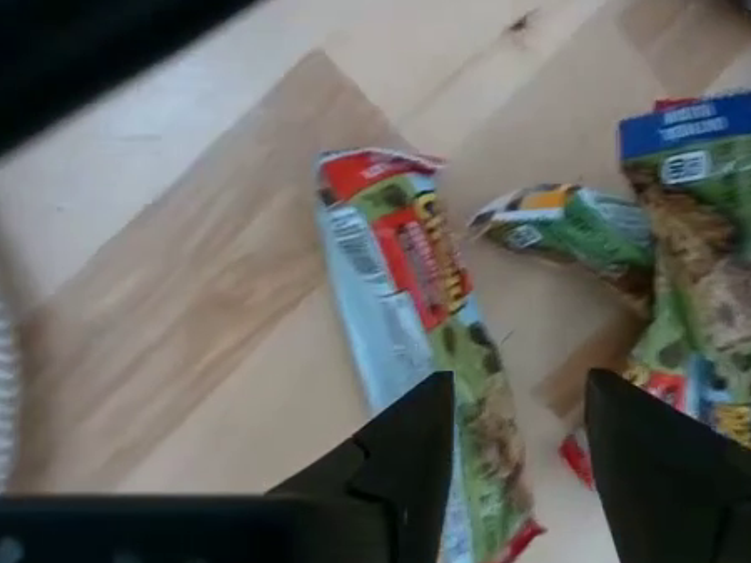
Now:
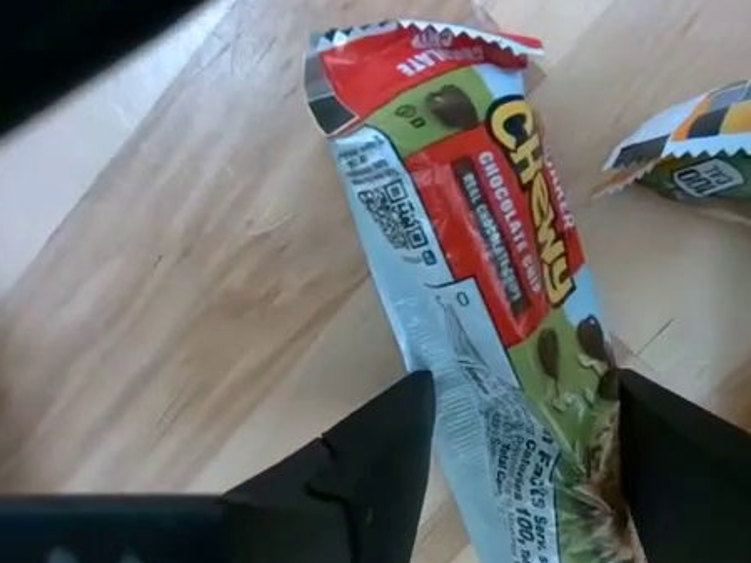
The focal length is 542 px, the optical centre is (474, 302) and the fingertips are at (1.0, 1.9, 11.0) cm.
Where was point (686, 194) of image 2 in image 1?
[515, 245]
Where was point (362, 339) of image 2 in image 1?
[310, 328]
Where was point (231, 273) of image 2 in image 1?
[221, 280]
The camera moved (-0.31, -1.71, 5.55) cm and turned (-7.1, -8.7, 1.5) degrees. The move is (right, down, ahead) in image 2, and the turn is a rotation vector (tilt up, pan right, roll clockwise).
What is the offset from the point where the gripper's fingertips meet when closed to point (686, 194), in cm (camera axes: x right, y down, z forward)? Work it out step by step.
In image 1: (515, 245)
Lens distortion: small
Without the rotation = (515, 245) rotated by (7.1, 8.7, -1.5) degrees = (599, 171)
Shift in x = 599 - 686 = -87 px
Pixels from centre = 599 - 474 = 125 px
Depth = (focal length * move right - pixels from centre * move ahead) / shift = (542 * (-0.31) - 125 * 5.55) / (-87) = (-168.02 - 693.75) / (-87) = -861.77 / (-87) = 9.9 cm
Right of the camera = (x - centre x) * depth / focal length = (686 - 474) * 9.9 / 542 = 3.9 cm
Down from the camera = (y - centre y) * depth / focal length = (194 - 302) * 9.9 / 542 = -2.0 cm
From the fingertips = (right, down, depth) - fingertips = (3.9, -2.0, 9.9) - (1.0, 1.9, 11.0) = (2.9, -3.9, -1.1) cm
Would the fingertips close on that exact spot? no
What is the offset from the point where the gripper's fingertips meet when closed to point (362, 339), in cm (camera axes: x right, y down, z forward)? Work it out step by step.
In image 1: (310, 328)
Lens distortion: small
Without the rotation = (310, 328) rotated by (7.1, 8.7, -1.5) degrees = (396, 264)
Shift in y = 264 - 339 = -75 px
Pixels from centre = 264 - 302 = -38 px
Depth = (focal length * move down - pixels from centre * move ahead) / shift = (542 * (-1.71) - (-38) * 5.55) / (-75) = (-926.82 - (-210.9)) / (-75) = -715.92 / (-75) = 9.5 cm
Right of the camera = (x - centre x) * depth / focal length = (362 - 474) * 9.5 / 542 = -2.0 cm
Down from the camera = (y - centre y) * depth / focal length = (339 - 302) * 9.5 / 542 = 0.6 cm
From the fingertips = (right, down, depth) - fingertips = (-2.0, 0.6, 9.5) - (1.0, 1.9, 11.0) = (-3.0, -1.3, -1.5) cm
Would the fingertips close on that exact spot? maybe
